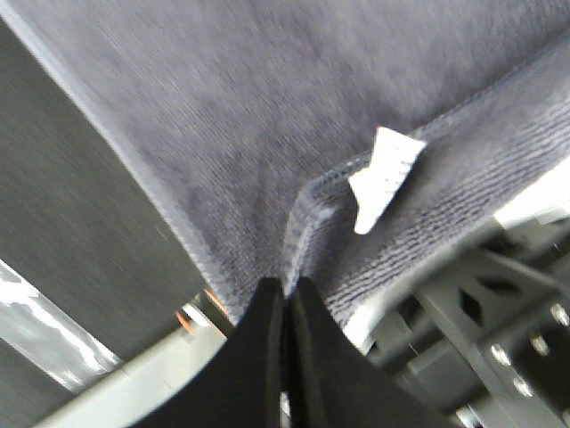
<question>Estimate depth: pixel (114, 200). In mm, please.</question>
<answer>About 279mm.</answer>
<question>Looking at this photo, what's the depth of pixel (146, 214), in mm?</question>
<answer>About 285mm.</answer>
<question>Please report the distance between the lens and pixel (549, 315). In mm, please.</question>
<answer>About 309mm.</answer>
